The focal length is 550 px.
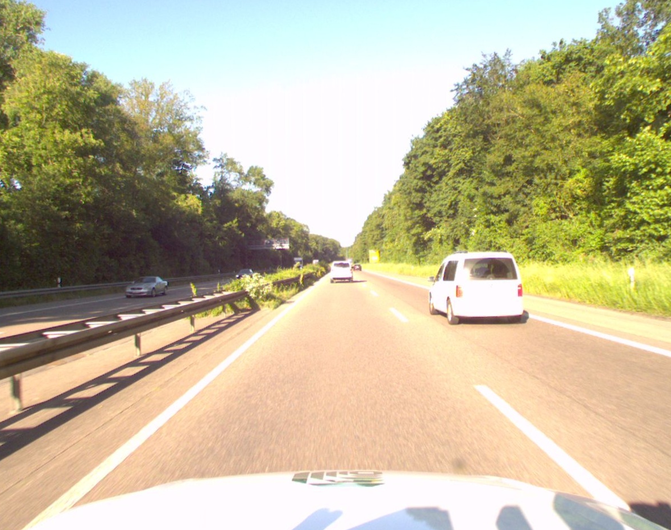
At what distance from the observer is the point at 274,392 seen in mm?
6542

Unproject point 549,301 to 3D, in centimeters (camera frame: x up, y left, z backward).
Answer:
(-131, -777, -2011)

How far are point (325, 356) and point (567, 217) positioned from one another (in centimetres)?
3099

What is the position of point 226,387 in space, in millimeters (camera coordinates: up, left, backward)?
(-1502, 1355, -6835)

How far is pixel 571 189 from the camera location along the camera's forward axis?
33143mm

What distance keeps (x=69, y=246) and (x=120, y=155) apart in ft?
38.3

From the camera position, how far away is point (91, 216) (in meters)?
41.1

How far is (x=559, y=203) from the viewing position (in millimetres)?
33629

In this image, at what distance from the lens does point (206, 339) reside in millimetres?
11757

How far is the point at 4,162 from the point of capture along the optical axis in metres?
35.0

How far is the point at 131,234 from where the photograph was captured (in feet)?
162

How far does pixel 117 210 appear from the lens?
41842 millimetres

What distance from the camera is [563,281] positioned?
2127cm

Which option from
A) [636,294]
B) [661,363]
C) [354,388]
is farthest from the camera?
[636,294]

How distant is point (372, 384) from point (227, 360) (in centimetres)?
287

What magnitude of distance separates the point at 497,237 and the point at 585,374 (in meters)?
35.3

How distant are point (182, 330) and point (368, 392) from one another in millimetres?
9751

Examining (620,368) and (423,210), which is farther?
(423,210)

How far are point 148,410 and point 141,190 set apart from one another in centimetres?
4415

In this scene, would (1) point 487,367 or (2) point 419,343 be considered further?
(2) point 419,343

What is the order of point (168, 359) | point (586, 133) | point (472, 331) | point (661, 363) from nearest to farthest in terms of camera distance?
point (661, 363)
point (168, 359)
point (472, 331)
point (586, 133)

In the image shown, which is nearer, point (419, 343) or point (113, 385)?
point (113, 385)

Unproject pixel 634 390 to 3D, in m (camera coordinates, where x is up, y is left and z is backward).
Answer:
(-1.42, -3.41, -6.33)
